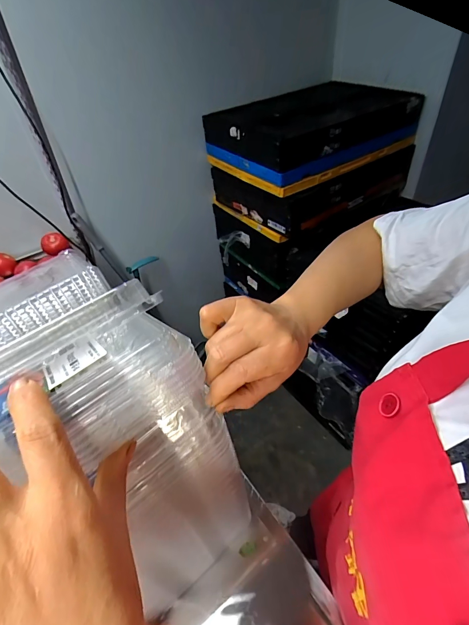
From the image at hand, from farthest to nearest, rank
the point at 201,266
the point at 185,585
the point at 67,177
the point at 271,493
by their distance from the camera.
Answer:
1. the point at 201,266
2. the point at 271,493
3. the point at 67,177
4. the point at 185,585

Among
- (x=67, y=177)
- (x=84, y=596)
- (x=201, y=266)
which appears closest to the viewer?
(x=84, y=596)

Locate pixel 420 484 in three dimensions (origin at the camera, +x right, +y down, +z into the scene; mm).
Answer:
(119, 110, 210)

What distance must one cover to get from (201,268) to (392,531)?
1130 mm

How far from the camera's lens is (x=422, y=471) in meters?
0.213

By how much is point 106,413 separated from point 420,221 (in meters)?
0.339

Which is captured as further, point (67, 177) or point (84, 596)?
point (67, 177)

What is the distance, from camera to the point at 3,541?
0.126m

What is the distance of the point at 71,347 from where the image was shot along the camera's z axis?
25.7cm

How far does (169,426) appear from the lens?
0.788 ft

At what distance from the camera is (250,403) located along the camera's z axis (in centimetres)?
25.7

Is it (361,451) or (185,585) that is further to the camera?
(185,585)

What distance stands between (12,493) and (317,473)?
3.851 ft

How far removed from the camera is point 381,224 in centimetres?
36.7

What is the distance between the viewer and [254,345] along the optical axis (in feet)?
0.797

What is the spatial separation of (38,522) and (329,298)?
286 millimetres

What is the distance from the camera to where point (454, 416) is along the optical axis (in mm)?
219

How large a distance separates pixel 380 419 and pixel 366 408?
0.022 m

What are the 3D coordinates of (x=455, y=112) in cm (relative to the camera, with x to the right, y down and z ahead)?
(68.6, -62.1, 101.7)

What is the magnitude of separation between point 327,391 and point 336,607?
76.2 centimetres

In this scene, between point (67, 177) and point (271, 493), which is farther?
point (271, 493)

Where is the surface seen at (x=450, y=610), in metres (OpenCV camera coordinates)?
(0.111, 0.153, 0.168)

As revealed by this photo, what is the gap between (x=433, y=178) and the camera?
3.730 feet
